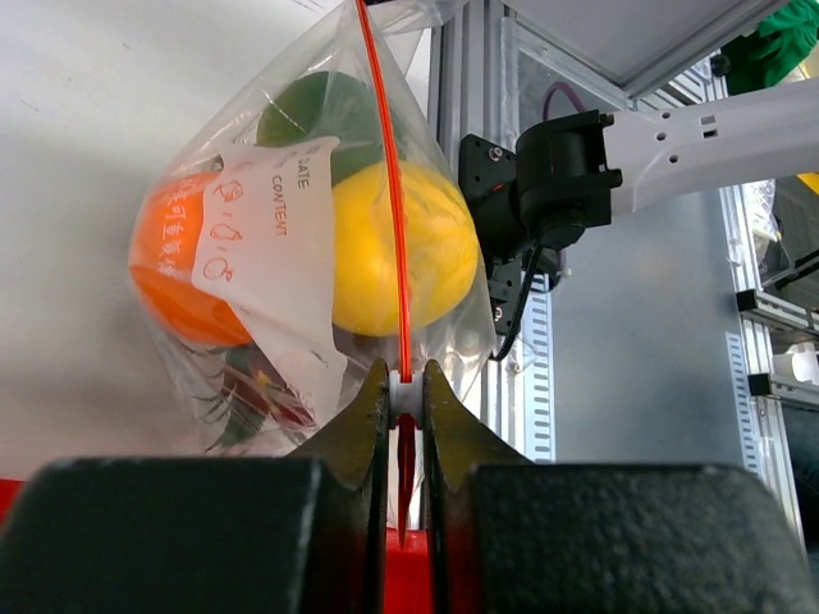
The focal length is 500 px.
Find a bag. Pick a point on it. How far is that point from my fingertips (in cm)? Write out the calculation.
Where the fingertips would meet: at (407, 370), depth ~ 14.9 cm
Bag: at (305, 250), depth ~ 16.5 cm
Ahead = object depth - fingertip depth = 16.5 - 14.9 = 1.6 cm
Right of the fingertips ~ -3.4 cm
Down from the fingertips ~ -3.8 cm
Straight-line distance = sqrt(ahead**2 + right**2 + down**2) = sqrt(1.6**2 + (-3.4)**2 + (-3.8)**2) = 5.3 cm
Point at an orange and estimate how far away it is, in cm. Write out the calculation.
Location: (169, 224)
Edges: (165, 184), (198, 342)
Span in the image = sqrt((198 - 165)**2 + (342 - 184)**2) = 161 px
Physical span ~ 6.3 cm
Depth = focal length * physical span / span in the image = 500 * 6.3 / 161 = 19.6 cm
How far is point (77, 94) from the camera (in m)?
0.328
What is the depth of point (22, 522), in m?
0.032
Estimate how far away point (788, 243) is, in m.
2.768
